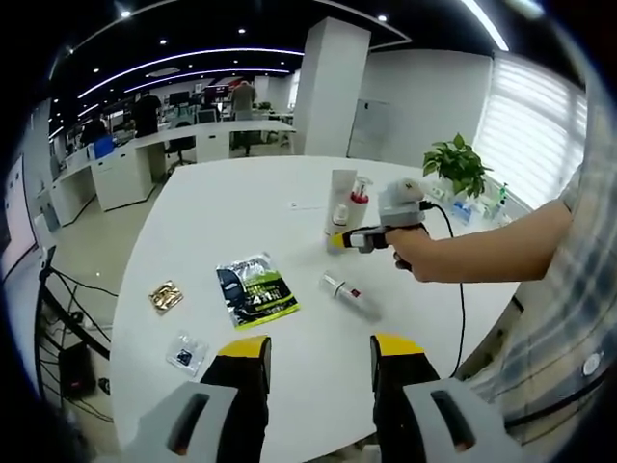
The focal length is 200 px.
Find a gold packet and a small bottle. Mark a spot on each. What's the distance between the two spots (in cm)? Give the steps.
Gold packet: at (168, 294), depth: about 29.6 cm
Small bottle: at (337, 226), depth: about 44.0 cm
Difference across the image: about 34.9 cm
Depth difference = 44.0 - 29.6 = 14.4 cm
Total distance = sqrt(difference across the image^2 + depth difference^2) = sqrt(34.9^2 + 14.4^2) = 37.8 cm
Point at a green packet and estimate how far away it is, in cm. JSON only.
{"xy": [257, 296], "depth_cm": 34.1}
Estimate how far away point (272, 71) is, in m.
4.37
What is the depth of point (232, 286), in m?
0.35
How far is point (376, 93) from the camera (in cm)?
262.9
